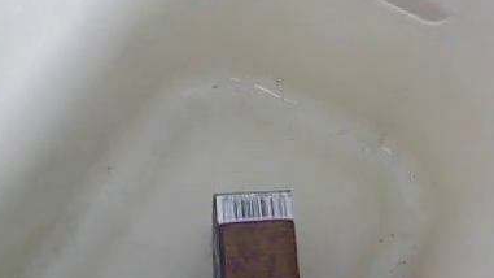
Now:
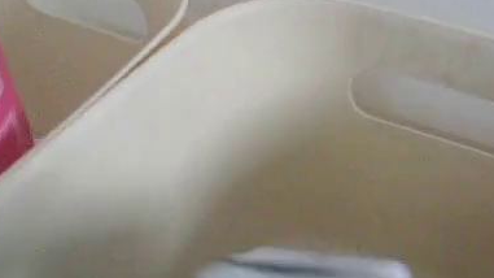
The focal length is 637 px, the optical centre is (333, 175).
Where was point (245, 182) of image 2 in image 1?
[157, 24]
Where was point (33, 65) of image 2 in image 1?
out of view
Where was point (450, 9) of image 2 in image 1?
out of view
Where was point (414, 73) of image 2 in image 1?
out of view
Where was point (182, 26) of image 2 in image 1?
out of view
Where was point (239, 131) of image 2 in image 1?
out of view
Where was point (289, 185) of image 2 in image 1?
[205, 24]
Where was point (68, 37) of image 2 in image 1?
out of view
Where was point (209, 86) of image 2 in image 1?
out of view
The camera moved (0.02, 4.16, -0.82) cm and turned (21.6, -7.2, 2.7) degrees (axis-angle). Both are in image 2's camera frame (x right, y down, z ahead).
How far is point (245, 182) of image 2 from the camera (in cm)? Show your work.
Same point in image 1: (157, 24)
Lens distortion: small
With the camera's turn undone = (157, 24) rotated by (-21.6, 7.2, -2.7) degrees = (242, 275)
Parallax in y = 275 − 182 = 93 px
Pixels from centre = 275 − 175 = 100 px
Depth = (focal length × move down − pixels from centre × move ahead) / parallax = (637 × 4.16 − 100 × (-0.82)) / 93 = (2649.92 − (-82)) / 93 = 2731.92 / 93 = 29.4 cm
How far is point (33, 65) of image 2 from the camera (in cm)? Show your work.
Same point in image 1: out of view, so can't triangulate
Estimated depth ≈ 35.8 cm
